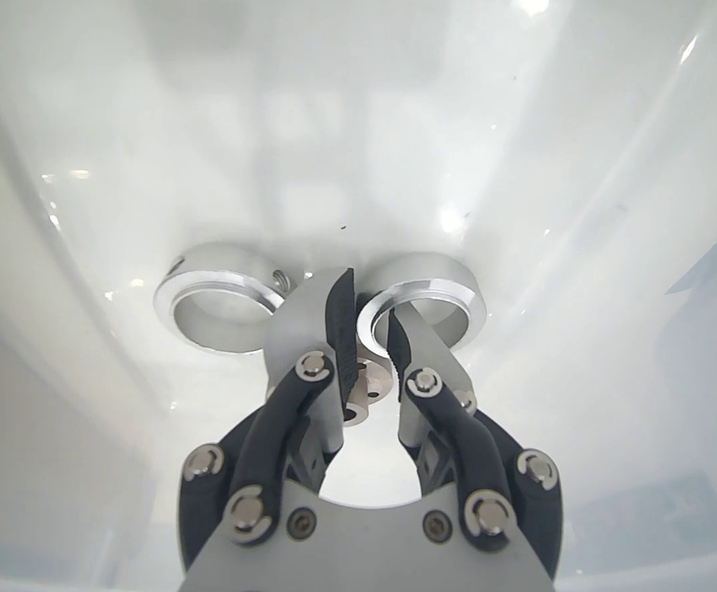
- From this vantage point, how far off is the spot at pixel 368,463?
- I'd estimate 27.6 centimetres.
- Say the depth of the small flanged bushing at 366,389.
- The depth is 15.9 centimetres.
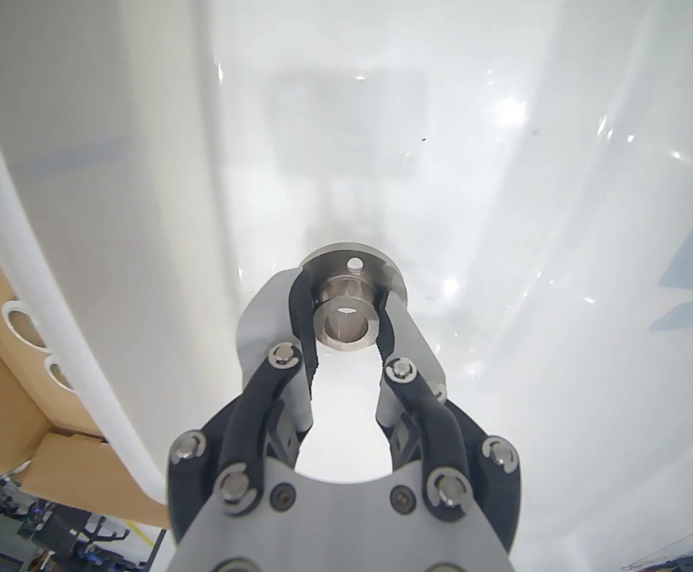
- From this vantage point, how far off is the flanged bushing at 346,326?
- I'd estimate 13.4 centimetres.
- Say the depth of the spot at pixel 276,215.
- The depth is 14.9 centimetres.
